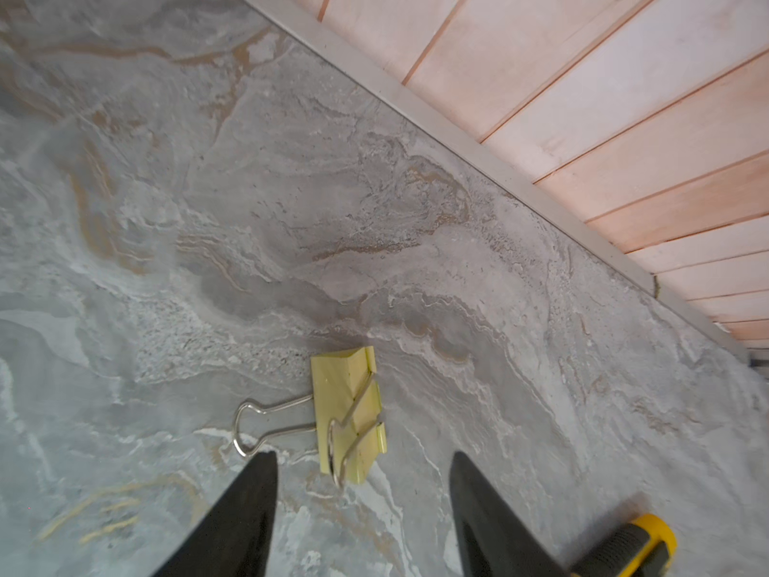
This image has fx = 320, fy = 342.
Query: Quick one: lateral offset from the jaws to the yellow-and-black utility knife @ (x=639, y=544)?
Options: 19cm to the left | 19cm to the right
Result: 19cm to the right
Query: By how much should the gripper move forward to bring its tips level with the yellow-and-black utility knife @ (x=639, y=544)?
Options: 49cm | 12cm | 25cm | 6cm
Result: 6cm
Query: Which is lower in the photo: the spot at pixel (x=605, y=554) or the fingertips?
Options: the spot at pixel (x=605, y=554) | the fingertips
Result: the spot at pixel (x=605, y=554)
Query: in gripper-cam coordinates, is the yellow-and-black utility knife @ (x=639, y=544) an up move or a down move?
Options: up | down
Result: down
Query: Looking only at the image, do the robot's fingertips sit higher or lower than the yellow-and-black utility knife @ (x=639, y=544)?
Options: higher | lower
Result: higher
